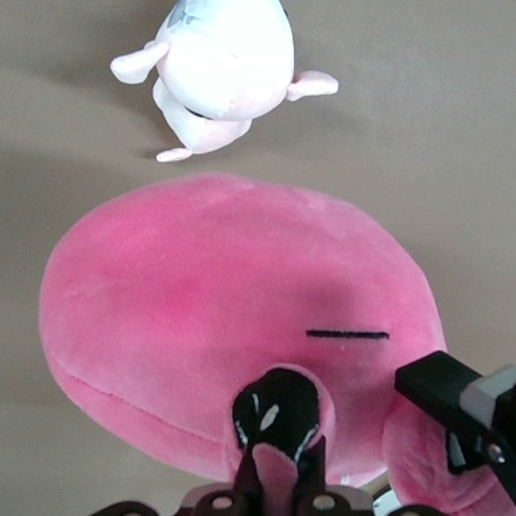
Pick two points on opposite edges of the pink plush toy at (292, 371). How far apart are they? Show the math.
Physical size ≈ 13.1 cm
Edge pixels: (123, 437), (437, 315)
Size in the image = √((437 − 123)² + (437 − 315)²) = 337 px
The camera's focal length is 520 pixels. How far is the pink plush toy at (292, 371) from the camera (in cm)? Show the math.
Depth = focal length × physical size / size in the image = 520 × 13.1 / 337 = 20.2 cm
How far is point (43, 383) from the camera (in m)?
0.57
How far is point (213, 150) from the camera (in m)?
0.54
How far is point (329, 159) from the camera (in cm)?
58.6
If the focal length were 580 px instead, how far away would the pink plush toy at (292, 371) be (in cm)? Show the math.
Depth = focal length × physical size / size in the image = 580 × 13.1 / 337 = 22.5 cm
